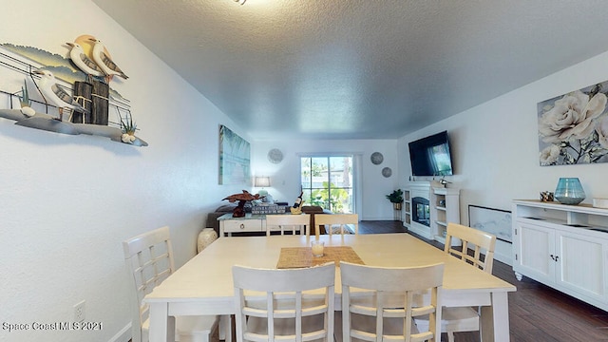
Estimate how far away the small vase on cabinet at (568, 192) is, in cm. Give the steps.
Edges: (554, 192), (585, 192)
Actual size ≈ 31.5 cm
Size in pixels = 585 - 554 = 31 px
Focal length ≈ 250 px
Distance from the camera = focal length · actual size / size in pixels = 250 · 31.5 / 31 = 254.0 cm
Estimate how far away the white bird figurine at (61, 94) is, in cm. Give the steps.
Edges: (33, 71), (87, 112)
Actual size ≈ 35.4 cm
Size in pixels = √((87 - 33)² + (112 - 71)²) = 68 px
Distance from the camera = focal length · actual size / size in pixels = 250 · 35.4 / 68 = 130.1 cm
